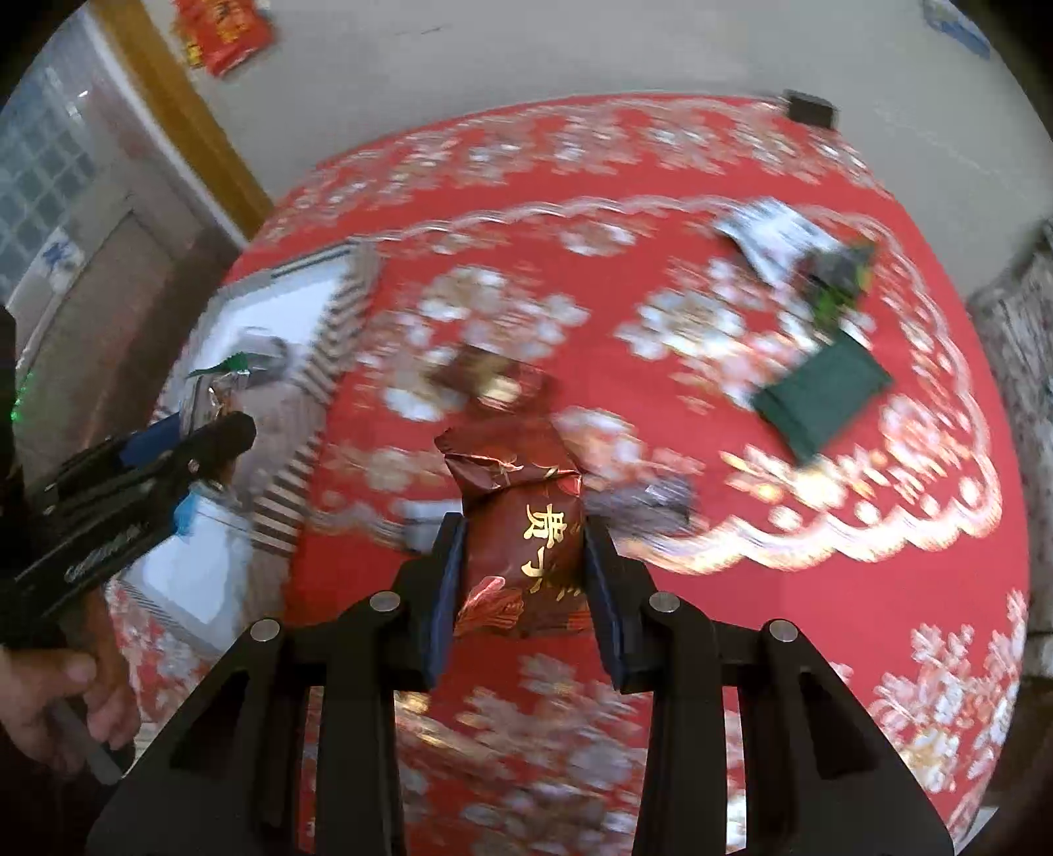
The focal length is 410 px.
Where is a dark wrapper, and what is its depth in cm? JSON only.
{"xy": [513, 471], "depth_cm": 11.6}
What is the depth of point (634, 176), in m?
0.300
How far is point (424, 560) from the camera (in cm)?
9.3
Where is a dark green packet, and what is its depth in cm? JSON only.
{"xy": [821, 396], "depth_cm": 17.3}
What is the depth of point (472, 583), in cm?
9.8
